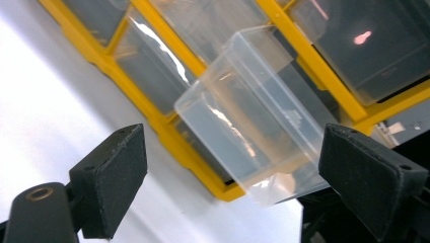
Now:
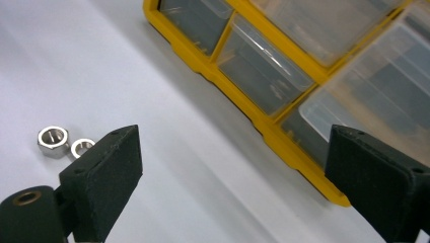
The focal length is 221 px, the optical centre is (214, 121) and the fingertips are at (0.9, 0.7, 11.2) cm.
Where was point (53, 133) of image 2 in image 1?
out of view
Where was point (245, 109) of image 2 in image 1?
[142, 107]
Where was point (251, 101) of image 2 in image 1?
[148, 100]
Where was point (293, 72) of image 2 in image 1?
[185, 74]
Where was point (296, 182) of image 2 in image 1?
[187, 181]
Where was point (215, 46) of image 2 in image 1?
[111, 37]
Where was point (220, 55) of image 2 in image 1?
[118, 48]
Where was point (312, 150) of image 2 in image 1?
[204, 150]
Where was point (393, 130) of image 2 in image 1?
[262, 131]
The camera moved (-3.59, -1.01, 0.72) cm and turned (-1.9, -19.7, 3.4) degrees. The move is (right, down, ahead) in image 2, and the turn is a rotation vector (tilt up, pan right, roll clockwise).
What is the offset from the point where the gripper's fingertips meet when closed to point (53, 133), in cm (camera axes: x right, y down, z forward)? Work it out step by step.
In image 1: out of view, so can't triangulate
Estimated depth ~ 19.5 cm
Right of the camera ~ -14.4 cm
Down from the camera ~ 1.1 cm
Offset = (right, down, depth) - fingertips = (-14.4, 1.1, 19.5) - (0.9, 0.7, 11.2) = (-15.3, 0.4, 8.3) cm
Between the fingers? no
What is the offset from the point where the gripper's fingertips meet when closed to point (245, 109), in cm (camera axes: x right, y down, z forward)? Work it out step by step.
In image 1: (142, 107)
Lens distortion: small
Corrected for the turn = (142, 107) rotated by (1.9, 19.7, -3.4) degrees = (219, 102)
Parallax in x = 219 - 245 = -26 px
Pixels from centre = 219 - 214 = 5 px
Depth = (focal length * move right - pixels from centre * move ahead) / parallax = (221 * (-3.59) - 5 * 0.72) / (-26) = (-793.39 - 3.6) / (-26) = -796.99 / (-26) = 30.7 cm
Right of the camera = (x - centre x) * depth / focal length = (245 - 214) * 30.7 / 221 = 4.3 cm
Down from the camera = (y - centre y) * depth / focal length = (109 - 121) * 30.7 / 221 = -1.7 cm
Offset = (right, down, depth) - fingertips = (4.3, -1.7, 30.7) - (0.9, 0.7, 11.2) = (3.4, -2.4, 19.5) cm
Between the fingers? no
